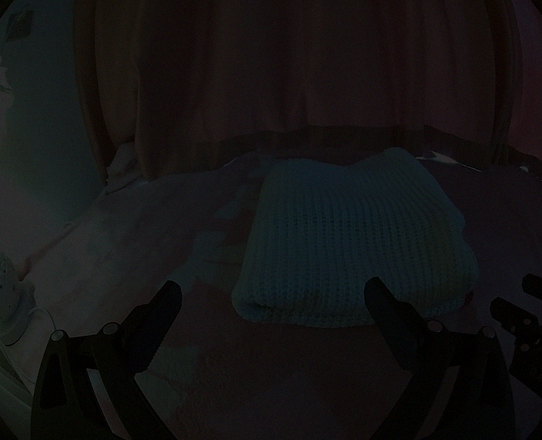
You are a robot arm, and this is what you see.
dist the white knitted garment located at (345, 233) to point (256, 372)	5 in
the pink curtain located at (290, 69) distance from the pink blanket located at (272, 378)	19 in
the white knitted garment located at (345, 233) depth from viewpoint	7 in
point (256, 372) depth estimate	6 in
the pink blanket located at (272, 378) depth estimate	6 in
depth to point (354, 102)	16 in
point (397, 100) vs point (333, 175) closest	point (333, 175)
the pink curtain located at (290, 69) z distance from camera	15 in
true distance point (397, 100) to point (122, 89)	24 in
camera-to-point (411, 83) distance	13 in
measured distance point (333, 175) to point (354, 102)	11 in
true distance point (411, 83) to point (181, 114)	20 in
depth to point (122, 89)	13 in
